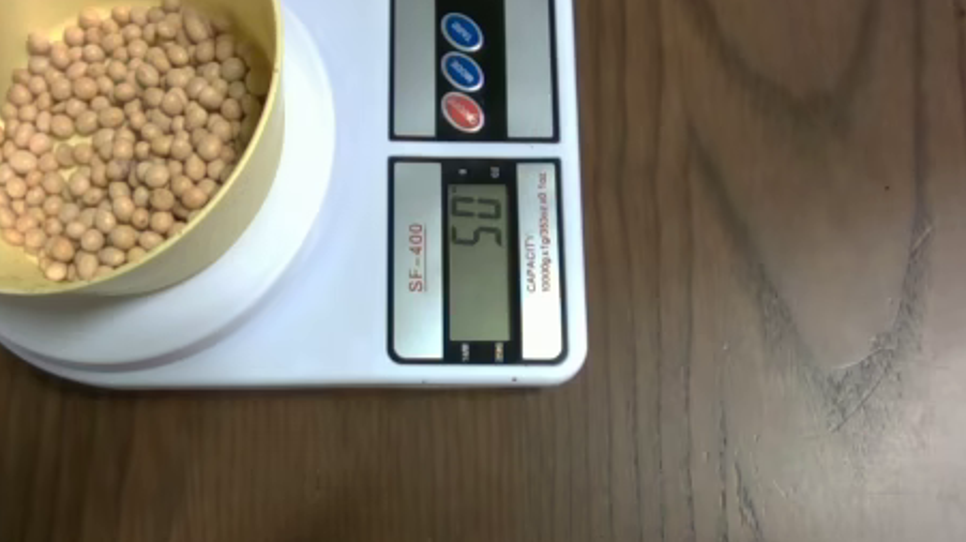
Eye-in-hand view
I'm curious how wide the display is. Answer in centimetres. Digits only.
1.8

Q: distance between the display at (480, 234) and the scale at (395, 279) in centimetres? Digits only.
3.1

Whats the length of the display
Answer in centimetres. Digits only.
5.1

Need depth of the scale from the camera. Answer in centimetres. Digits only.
21.6

